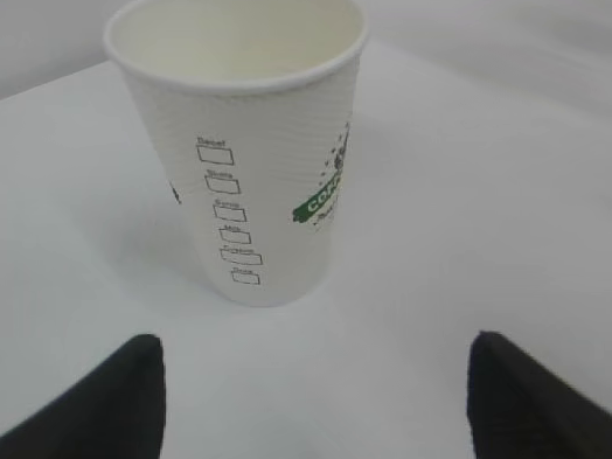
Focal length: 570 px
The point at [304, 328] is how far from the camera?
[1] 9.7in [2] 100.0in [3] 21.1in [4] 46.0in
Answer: [1]
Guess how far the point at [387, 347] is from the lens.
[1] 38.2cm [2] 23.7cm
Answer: [2]
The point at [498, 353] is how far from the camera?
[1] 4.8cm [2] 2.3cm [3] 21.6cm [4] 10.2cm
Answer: [4]
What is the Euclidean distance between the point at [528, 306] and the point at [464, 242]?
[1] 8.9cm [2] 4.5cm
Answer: [2]
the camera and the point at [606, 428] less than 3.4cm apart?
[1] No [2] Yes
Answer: [1]
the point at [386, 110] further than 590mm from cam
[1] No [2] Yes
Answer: [1]
